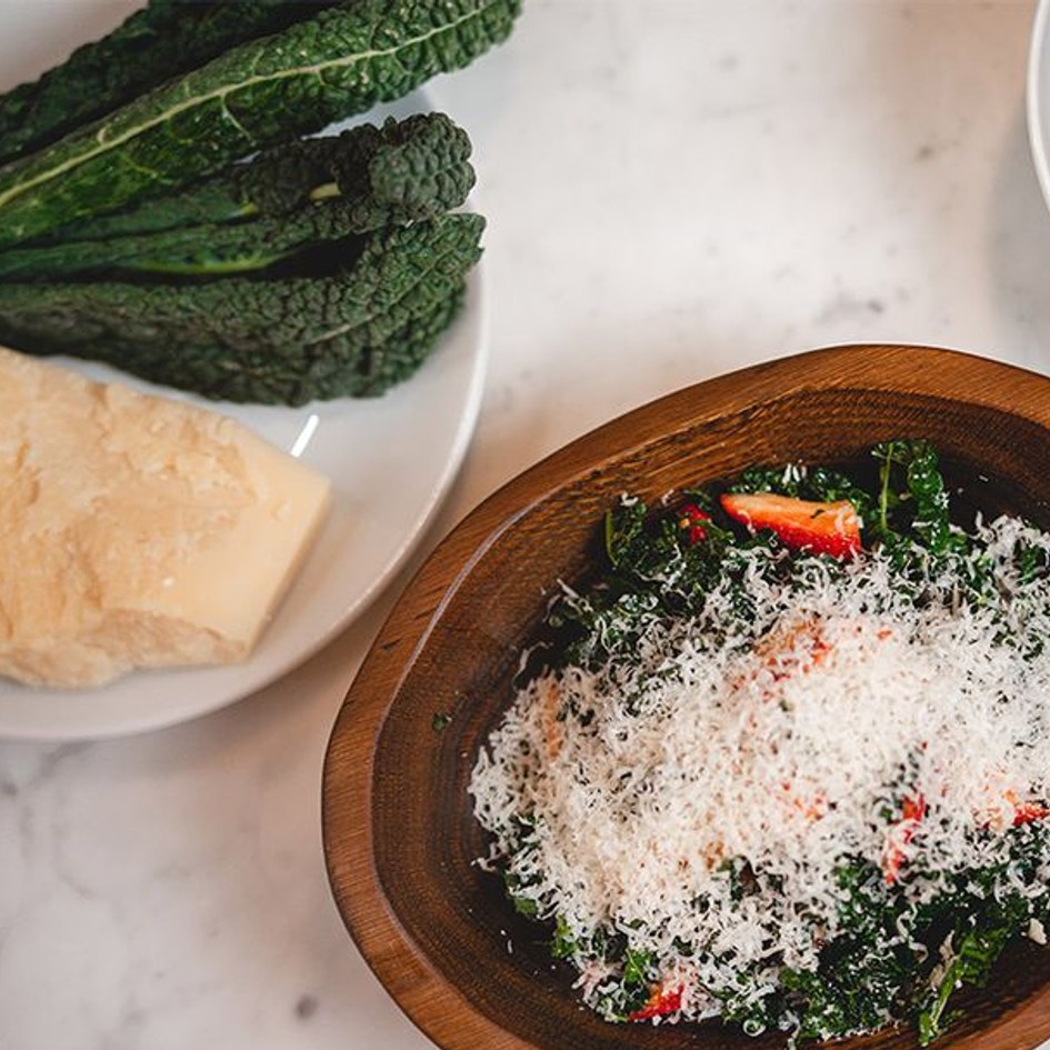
1. How far is the wooden bowl at [556, 540] from the sliced strawberry at [800, 521]?
58 millimetres
2. What's your best estimate of how long the sliced strawberry at [800, 521] is?
36 millimetres
